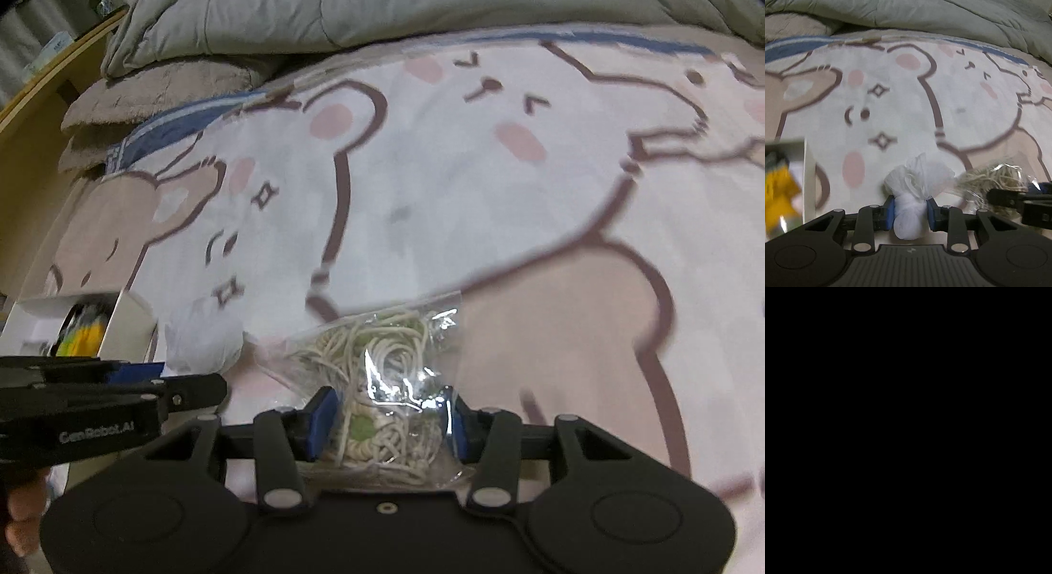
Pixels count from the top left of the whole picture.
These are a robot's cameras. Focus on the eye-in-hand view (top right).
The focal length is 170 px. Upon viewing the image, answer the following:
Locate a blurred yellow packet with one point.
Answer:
(767,198)

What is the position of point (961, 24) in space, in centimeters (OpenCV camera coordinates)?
(17.7, -42.0, 44.7)

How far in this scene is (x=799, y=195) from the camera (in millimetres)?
152

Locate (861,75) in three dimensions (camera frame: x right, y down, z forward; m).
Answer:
(-0.084, -0.123, 0.272)

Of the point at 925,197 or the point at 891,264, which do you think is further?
the point at 925,197

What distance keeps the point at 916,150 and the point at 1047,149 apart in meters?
0.274

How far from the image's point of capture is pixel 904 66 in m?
0.289

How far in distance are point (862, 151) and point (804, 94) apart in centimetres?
16.1

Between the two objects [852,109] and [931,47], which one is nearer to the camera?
[852,109]

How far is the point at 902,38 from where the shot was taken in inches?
12.30

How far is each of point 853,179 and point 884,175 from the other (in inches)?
1.43

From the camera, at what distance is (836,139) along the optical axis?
208 mm

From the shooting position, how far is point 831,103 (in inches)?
9.38

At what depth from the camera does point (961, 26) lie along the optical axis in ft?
1.475

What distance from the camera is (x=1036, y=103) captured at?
328 mm

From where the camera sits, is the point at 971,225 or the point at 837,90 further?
the point at 837,90

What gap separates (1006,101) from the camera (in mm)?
298

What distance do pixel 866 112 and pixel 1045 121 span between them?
1.289ft
